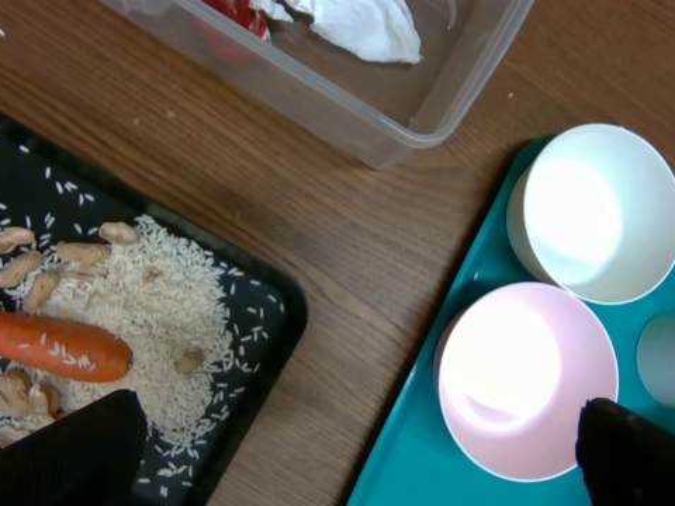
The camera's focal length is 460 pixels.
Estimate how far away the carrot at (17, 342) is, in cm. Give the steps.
True span ≈ 2.4 cm
Opposite edges: (14, 358), (25, 314)
Span in the image = √((25 - 14)² + (358 - 314)²) = 45 px
Depth = focal length · true span / span in the image = 460 · 2.4 / 45 = 24.5 cm
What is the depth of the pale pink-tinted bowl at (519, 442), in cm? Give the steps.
True span ≈ 12.1 cm
Opposite edges: (473, 459), (572, 296)
Span in the image = √((572 - 473)² + (459 - 296)²) = 191 px
Depth = focal length · true span / span in the image = 460 · 12.1 / 191 = 29.1 cm
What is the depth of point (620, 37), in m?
0.373
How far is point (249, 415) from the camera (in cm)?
28.4
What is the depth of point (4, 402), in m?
0.258
